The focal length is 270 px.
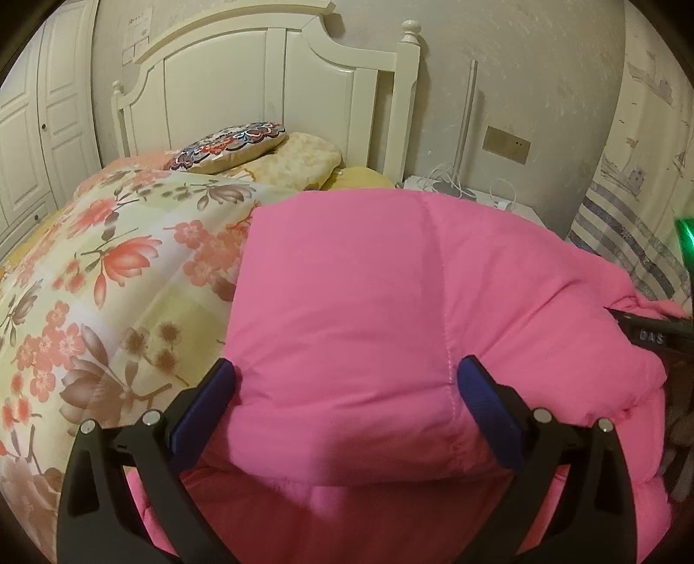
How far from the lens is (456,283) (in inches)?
5.13

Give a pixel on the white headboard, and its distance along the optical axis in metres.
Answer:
[269,87], 0.727 metres

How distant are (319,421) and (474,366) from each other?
0.06 metres

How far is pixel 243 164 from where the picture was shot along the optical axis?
610mm

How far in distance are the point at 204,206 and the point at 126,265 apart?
0.293 feet

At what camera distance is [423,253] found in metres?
0.14

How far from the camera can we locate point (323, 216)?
163 millimetres

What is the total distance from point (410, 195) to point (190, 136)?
1198 mm

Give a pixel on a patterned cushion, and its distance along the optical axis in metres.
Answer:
[230,145], 0.574 metres

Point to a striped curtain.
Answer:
(629, 234)

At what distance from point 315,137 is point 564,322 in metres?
0.87

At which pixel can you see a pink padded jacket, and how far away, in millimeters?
(391,304), 120 millimeters

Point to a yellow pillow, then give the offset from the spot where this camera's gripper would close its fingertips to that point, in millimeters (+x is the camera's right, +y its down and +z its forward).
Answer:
(299, 161), offset (-125, -375, 535)

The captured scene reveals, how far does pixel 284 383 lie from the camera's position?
0.10 metres

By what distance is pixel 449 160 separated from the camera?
80.7 cm

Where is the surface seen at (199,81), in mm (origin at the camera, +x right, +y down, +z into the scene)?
(-596, -832, 724)

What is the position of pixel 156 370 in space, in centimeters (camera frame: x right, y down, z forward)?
(-11.6, 5.1, 12.8)

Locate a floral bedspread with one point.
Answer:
(100,278)

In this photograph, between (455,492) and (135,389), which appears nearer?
(455,492)

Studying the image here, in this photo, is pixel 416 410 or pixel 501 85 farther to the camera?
pixel 501 85

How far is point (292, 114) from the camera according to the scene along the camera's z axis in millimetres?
789

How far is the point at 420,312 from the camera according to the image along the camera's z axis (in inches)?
4.71

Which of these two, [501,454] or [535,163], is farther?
[535,163]
